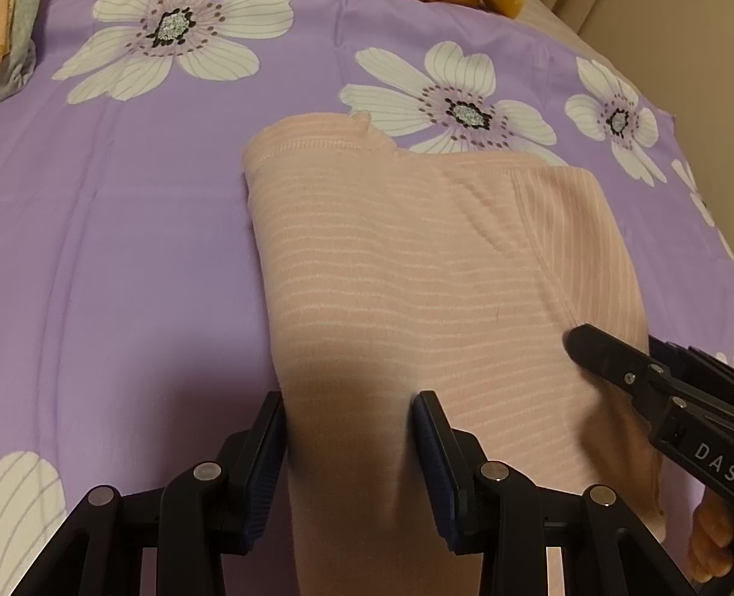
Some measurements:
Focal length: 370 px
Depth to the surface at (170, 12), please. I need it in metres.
approximately 0.251 metres

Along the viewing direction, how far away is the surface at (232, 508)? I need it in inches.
approximately 2.7 inches

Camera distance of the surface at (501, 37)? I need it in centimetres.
approximately 33.8 centimetres

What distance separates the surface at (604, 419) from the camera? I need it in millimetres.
approximately 142 millimetres

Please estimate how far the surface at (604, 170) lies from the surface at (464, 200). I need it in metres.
approximately 0.284 metres

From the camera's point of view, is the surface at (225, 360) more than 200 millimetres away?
no

